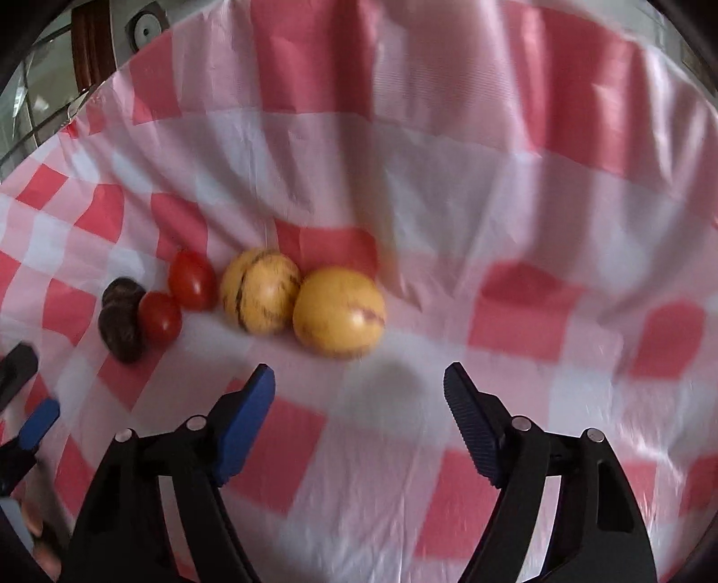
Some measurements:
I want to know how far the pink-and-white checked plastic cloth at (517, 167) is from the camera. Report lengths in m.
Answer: 0.072
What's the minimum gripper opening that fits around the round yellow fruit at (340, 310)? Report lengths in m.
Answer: 0.040
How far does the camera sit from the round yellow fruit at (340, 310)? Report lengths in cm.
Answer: 11.4
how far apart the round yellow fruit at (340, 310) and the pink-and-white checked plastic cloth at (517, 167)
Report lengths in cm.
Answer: 8.6
